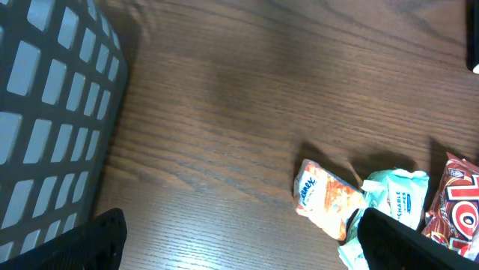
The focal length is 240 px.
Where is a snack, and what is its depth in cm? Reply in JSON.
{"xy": [328, 199], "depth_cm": 21.9}
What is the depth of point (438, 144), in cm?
26.5
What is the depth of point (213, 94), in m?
0.267
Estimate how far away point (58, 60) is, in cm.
14.4
